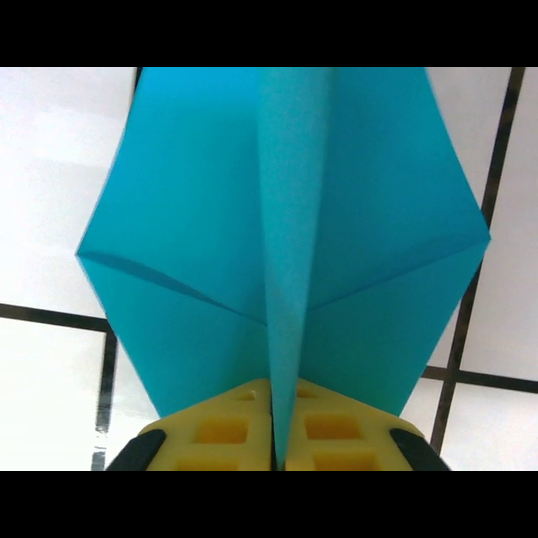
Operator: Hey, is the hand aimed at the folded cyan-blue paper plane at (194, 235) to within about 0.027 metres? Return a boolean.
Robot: False
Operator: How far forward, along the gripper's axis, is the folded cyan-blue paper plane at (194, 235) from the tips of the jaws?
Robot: Approximately 0.016 metres
